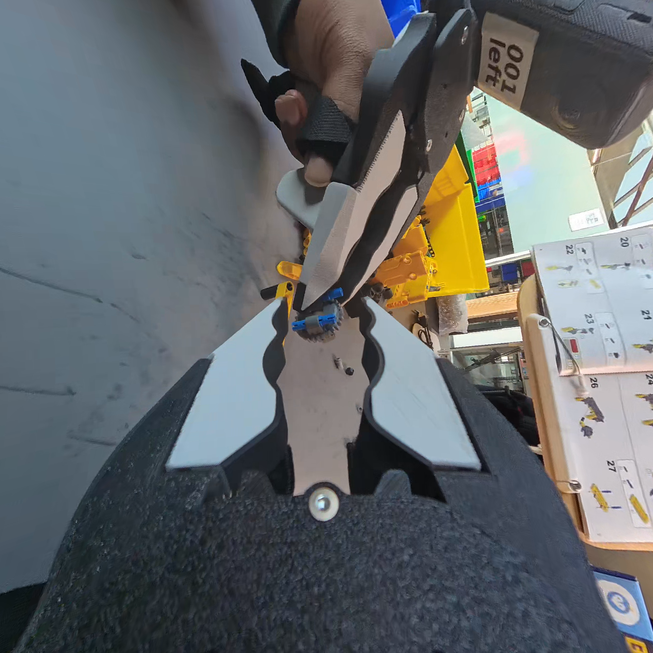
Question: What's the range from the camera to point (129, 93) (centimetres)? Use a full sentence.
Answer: The estimated depth of point (129, 93) from the camera is 13.5 centimetres.

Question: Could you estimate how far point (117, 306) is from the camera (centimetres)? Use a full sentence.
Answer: Point (117, 306) has a depth from the camera of 11.8 centimetres.

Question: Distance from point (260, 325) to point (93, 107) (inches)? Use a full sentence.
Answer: The distance from point (93, 107) to point (260, 325) is 4.9 inches.

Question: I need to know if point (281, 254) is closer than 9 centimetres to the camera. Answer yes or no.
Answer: No.

